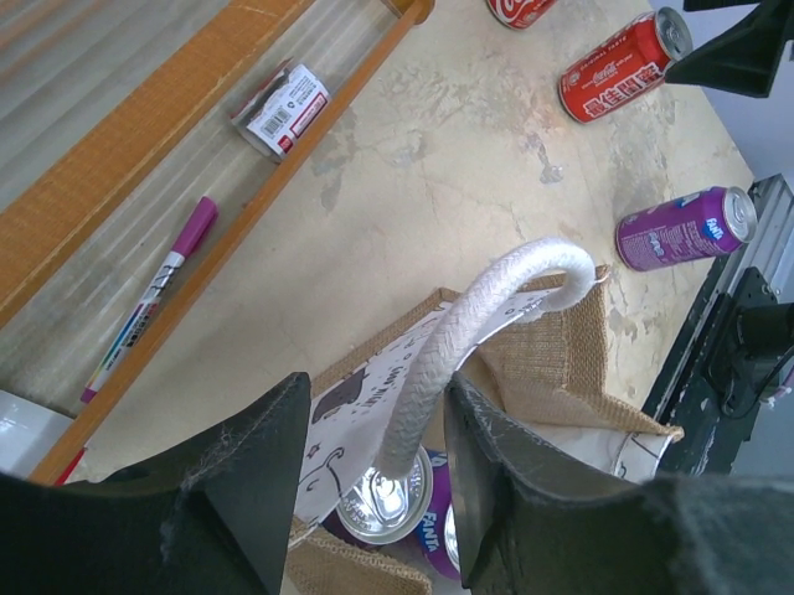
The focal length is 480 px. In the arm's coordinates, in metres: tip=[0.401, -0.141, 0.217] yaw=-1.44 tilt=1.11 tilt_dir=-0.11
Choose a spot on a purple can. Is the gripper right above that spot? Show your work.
Purple can: at (712, 222)
Spot straight below the gripper: (376, 382)
Gap right in the image ≈ 0.374 m
Gap up in the image ≈ 0.159 m
Image right, in the arm's axes = (cos(yaw), sin(yaw)) = (cos(-1.44), sin(-1.44)) = (0.130, -0.991)
Image up, in the arm's axes = (-sin(yaw), cos(yaw)) = (0.991, 0.130)
Move = gap right * image right + gap up * image up = 0.374 * (0.130, -0.991) + 0.159 * (0.991, 0.130) = (0.206, -0.350) m
Goal = tip + move = (0.401, -0.141) + (0.206, -0.350) = (0.607, -0.491) m
Distance to move = sqrt(0.206^2 + (-0.350)^2) = 0.406 m
Lined up (within 0.02 m)? 0.406 >= 0.02, so no
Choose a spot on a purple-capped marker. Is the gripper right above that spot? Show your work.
Purple-capped marker: at (205, 213)
Spot straight below the gripper: (376, 382)
Gap right in the image ≈ -0.042 m
Gap up in the image ≈ 0.116 m
Image right, in the arm's axes = (cos(yaw), sin(yaw)) = (cos(-1.44), sin(-1.44)) = (0.130, -0.991)
Image up, in the arm's axes = (-sin(yaw), cos(yaw)) = (0.991, 0.130)
Move = gap right * image right + gap up * image up = -0.042 * (0.130, -0.991) + 0.116 * (0.991, 0.130) = (0.109, 0.057) m
Goal = tip + move = (0.401, -0.141) + (0.109, 0.057) = (0.510, -0.084) m
Distance to move = sqrt(0.109^2 + 0.057^2) = 0.123 m
Lined up (within 0.02 m)? 0.123 >= 0.02, so no
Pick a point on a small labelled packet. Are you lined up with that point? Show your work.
Small labelled packet: at (282, 108)
Spot straight below the gripper: (376, 382)
Gap right in the image ≈ -0.001 m
Gap up in the image ≈ 0.200 m
Image right, in the arm's axes = (cos(yaw), sin(yaw)) = (cos(-1.44), sin(-1.44)) = (0.130, -0.991)
Image up, in the arm's axes = (-sin(yaw), cos(yaw)) = (0.991, 0.130)
Move = gap right * image right + gap up * image up = -0.001 * (0.130, -0.991) + 0.200 * (0.991, 0.130) = (0.198, 0.027) m
Goal = tip + move = (0.401, -0.141) + (0.198, 0.027) = (0.599, -0.114) m
Distance to move = sqrt(0.198^2 + 0.027^2) = 0.200 m
Lined up (within 0.02 m)? 0.200 >= 0.02, so no
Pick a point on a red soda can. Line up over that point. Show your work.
Red soda can: at (629, 62)
Spot straight below the gripper: (376, 382)
Gap right in the image ≈ 0.298 m
Gap up in the image ≈ 0.306 m
Image right, in the arm's axes = (cos(yaw), sin(yaw)) = (cos(-1.44), sin(-1.44)) = (0.130, -0.991)
Image up, in the arm's axes = (-sin(yaw), cos(yaw)) = (0.991, 0.130)
Move = gap right * image right + gap up * image up = 0.298 * (0.130, -0.991) + 0.306 * (0.991, 0.130) = (0.342, -0.256) m
Goal = tip + move = (0.401, -0.141) + (0.342, -0.256) = (0.743, -0.397) m
Distance to move = sqrt(0.342^2 + (-0.256)^2) = 0.427 m
Lined up already (within 0.02 m)? 0.427 >= 0.02, so no
